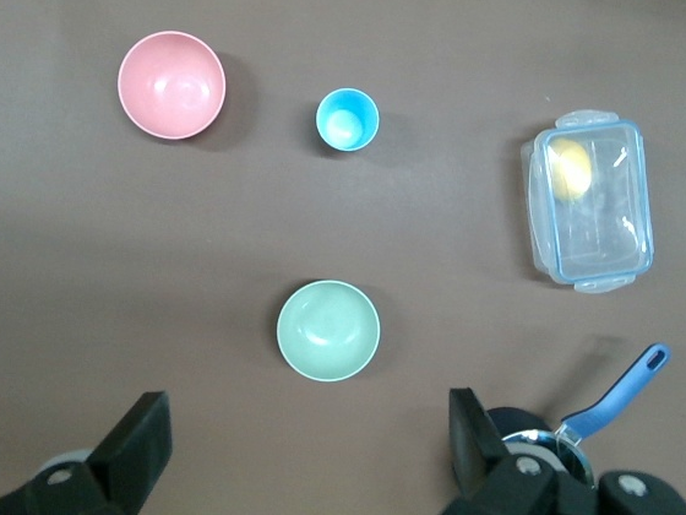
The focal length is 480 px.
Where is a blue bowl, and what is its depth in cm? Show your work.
Location: (348, 117)
Edges: (316, 120), (379, 120)
Span in pixels = 379 - 316 = 63 px
Actual span ≈ 8.2 cm
Distance from the camera = focal length · actual span / span in pixels = 480 · 8.2 / 63 = 62.5 cm
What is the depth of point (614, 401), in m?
0.61
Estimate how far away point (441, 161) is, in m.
0.67
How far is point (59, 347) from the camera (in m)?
0.66
